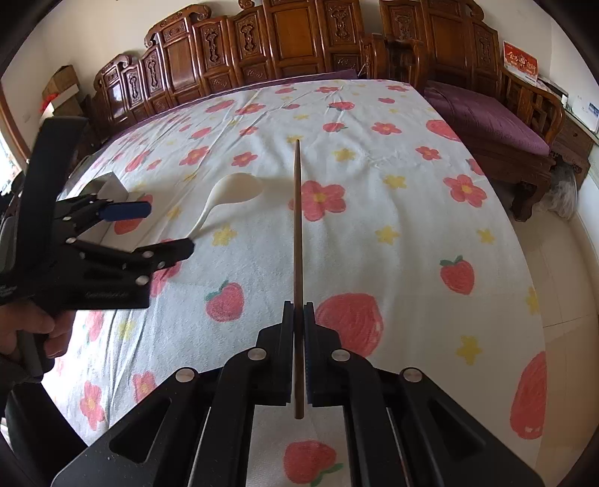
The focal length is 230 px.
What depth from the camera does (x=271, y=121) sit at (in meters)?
0.352

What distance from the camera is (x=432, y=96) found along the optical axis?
0.541 m

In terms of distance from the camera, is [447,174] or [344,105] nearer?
[447,174]

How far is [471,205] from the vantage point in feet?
0.622

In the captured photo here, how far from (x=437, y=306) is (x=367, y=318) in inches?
2.16

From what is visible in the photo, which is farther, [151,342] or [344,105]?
[344,105]

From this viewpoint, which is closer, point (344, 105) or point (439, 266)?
point (439, 266)

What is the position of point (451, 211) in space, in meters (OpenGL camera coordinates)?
(0.151, 0.041, -0.189)

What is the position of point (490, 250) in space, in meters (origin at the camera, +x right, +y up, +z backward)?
(0.178, 0.002, -0.158)

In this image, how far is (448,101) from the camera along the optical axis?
525 mm

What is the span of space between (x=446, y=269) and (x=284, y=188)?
176mm

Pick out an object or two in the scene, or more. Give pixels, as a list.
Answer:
- brown chopstick [298, 232]
- purple-cushioned bench [487, 120]

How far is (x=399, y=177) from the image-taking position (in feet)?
0.737

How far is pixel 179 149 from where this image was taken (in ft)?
1.196

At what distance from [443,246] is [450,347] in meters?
0.086

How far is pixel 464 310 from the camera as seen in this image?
0.137 m

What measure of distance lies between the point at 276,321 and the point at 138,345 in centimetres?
13.5

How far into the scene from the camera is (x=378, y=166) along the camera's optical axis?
0.787 ft
